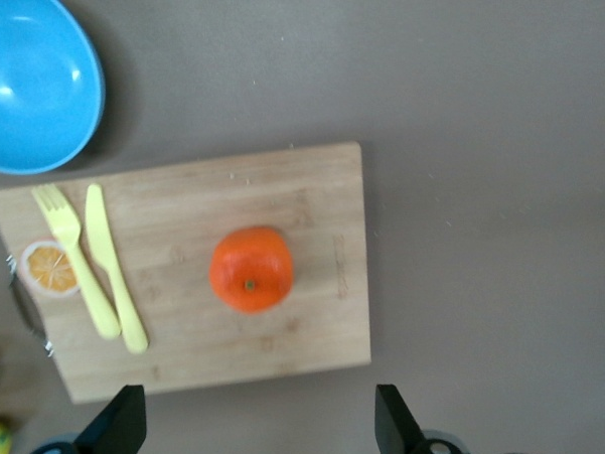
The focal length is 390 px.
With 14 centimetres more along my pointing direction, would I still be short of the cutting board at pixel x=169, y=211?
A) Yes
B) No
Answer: A)
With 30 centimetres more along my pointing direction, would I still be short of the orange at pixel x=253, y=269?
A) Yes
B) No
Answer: B)
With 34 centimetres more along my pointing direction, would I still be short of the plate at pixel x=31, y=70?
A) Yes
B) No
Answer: B)
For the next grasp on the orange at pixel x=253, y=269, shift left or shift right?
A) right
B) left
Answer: B)
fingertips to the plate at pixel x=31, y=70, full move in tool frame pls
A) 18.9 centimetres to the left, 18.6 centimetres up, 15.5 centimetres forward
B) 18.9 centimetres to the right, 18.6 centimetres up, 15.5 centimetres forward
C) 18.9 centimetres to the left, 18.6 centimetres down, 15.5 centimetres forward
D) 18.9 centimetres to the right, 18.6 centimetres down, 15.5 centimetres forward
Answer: A)
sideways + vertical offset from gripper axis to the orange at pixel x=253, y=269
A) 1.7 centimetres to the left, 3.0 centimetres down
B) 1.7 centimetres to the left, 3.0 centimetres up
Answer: B)
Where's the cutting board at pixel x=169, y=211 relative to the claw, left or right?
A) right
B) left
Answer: B)
